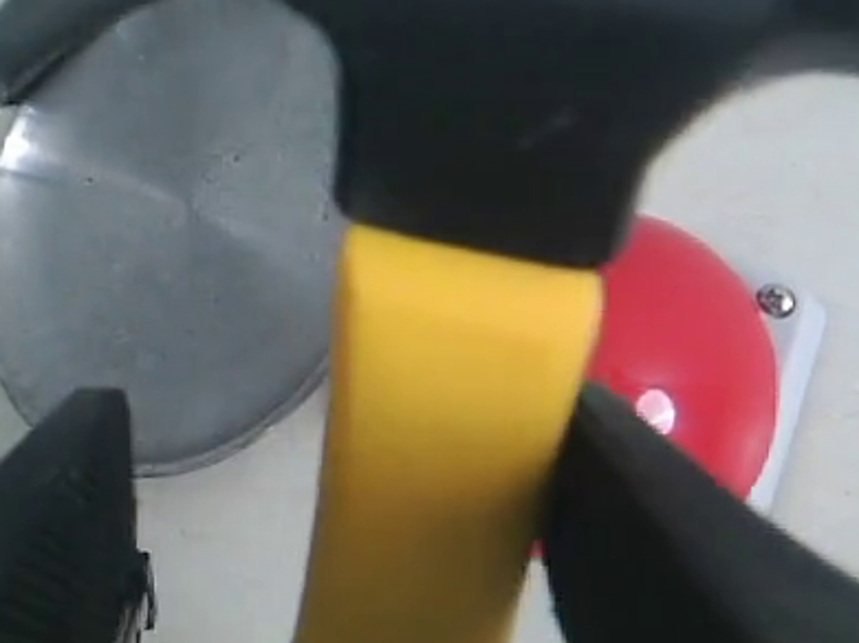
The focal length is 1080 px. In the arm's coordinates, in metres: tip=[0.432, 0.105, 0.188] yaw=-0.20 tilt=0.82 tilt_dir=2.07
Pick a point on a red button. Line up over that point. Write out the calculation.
Red button: at (692, 340)
Spot straight below the gripper: (723, 457)
Offset right in the picture: about -0.004 m
Offset up in the picture: about 0.027 m
Picture right, in the arm's axes = (cos(yaw), sin(yaw)) = (cos(-0.20), sin(-0.20)) = (0.980, -0.199)
Picture up, in the arm's axes = (-sin(yaw), cos(yaw)) = (0.199, 0.980)
Move = offset right * picture right + offset up * picture up = -0.004 * (0.980, -0.199) + 0.027 * (0.199, 0.980) = (0.001, 0.027) m
New position = tip + move = (0.432, 0.105) + (0.001, 0.027) = (0.433, 0.132) m
Length of the move = sqrt(0.001^2 + 0.027^2) = 0.027 m
Lined up before the move (within 0.02 m)? 0.027 >= 0.02, so no
